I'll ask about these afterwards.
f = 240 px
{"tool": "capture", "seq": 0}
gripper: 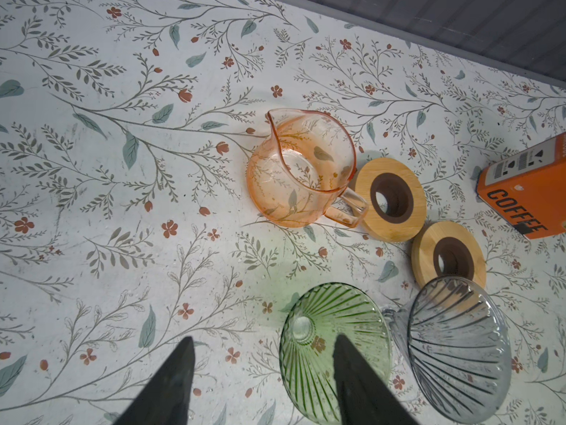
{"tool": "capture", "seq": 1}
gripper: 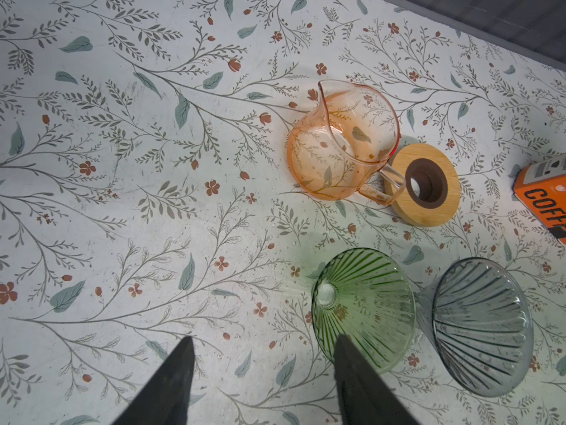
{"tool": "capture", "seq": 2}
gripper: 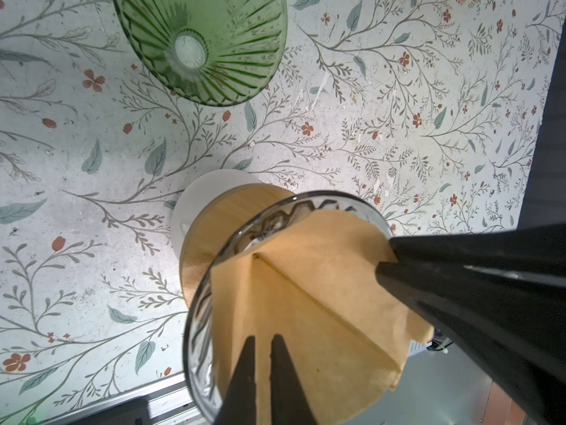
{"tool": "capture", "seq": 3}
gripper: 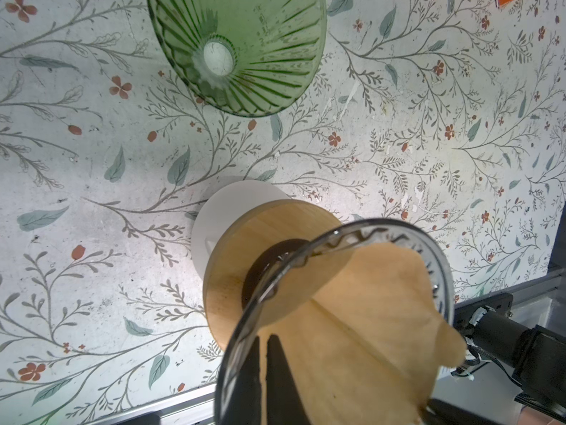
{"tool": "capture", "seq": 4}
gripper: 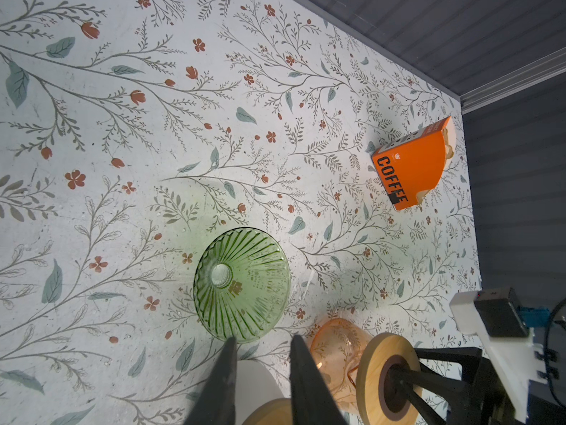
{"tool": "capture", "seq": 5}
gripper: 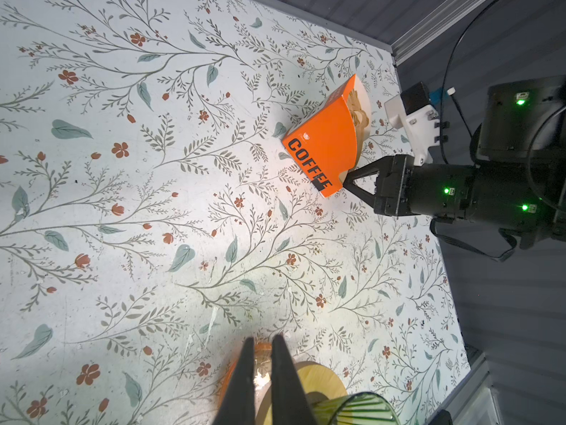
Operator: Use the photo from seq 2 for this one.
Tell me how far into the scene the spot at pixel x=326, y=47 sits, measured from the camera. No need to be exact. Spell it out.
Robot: Twenty-six centimetres
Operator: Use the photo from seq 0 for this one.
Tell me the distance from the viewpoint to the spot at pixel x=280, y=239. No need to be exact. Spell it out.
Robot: Twenty-eight centimetres
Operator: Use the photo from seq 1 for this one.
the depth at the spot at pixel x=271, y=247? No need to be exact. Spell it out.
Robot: Twenty-seven centimetres
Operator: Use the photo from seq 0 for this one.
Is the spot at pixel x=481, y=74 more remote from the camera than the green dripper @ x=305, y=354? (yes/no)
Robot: Yes
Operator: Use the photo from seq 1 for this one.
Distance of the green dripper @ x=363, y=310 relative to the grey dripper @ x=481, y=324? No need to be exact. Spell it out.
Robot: Thirteen centimetres
